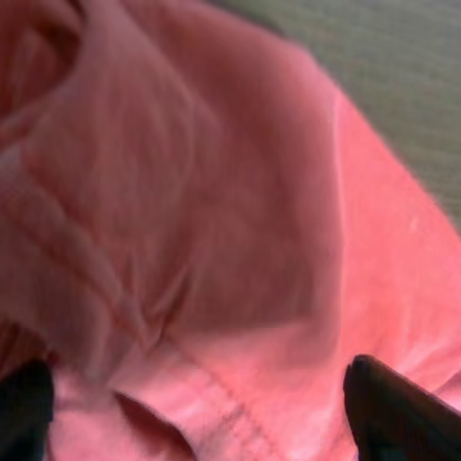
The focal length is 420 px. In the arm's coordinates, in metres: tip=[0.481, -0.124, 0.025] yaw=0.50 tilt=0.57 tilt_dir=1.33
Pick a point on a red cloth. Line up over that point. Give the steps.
Red cloth: pixel (199, 242)
Going straight down, the gripper lands at: (168, 352)
Gap right in the picture ~ 0.010 m
Gap up in the picture ~ 0.030 m
Picture right, in the arm's axes = (cos(yaw), sin(yaw)) = (cos(0.50), sin(0.50)) = (0.878, 0.479)
Picture up, in the arm's axes = (-sin(yaw), cos(yaw)) = (-0.479, 0.878)
Move = gap right * picture right + gap up * picture up = 0.010 * (0.878, 0.479) + 0.030 * (-0.479, 0.878) = (-0.006, 0.031) m
Target = tip + move = (0.481, -0.124) + (-0.006, 0.031) = (0.475, -0.093) m
Length of the move = sqrt((-0.006)**2 + 0.031**2) = 0.032 m
Lined up before the move (within 0.02 m)? 0.032 >= 0.02, so no
